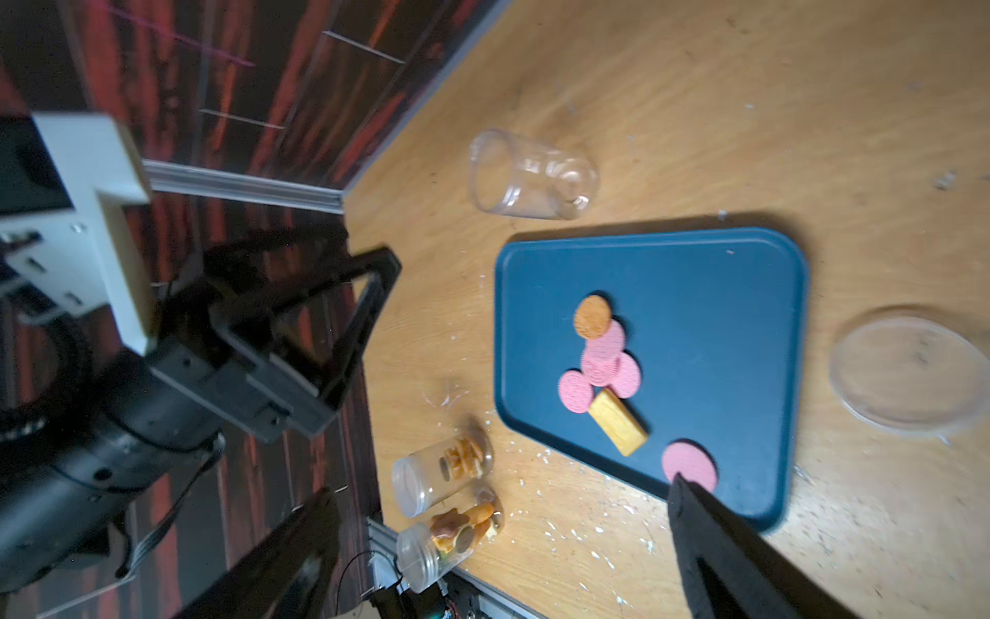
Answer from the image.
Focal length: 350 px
Query: For a straight-on approach to the jar near (530, 176), what lateral and vertical repositioning does the gripper need first?
Result: right 2.2 centimeters; up 5.0 centimeters
Query: Looking at the gripper, is the tray near (749, 278) off to its left or its right?
Result: right
Query: Forward distance along the gripper's axis, fingertips to the jar near (530, 176)?
Result: about 24.1 centimeters
Query: What is the depth gap between the gripper fingertips and the tray near (749, 278), along the approach direction only?
Result: about 18.0 centimeters
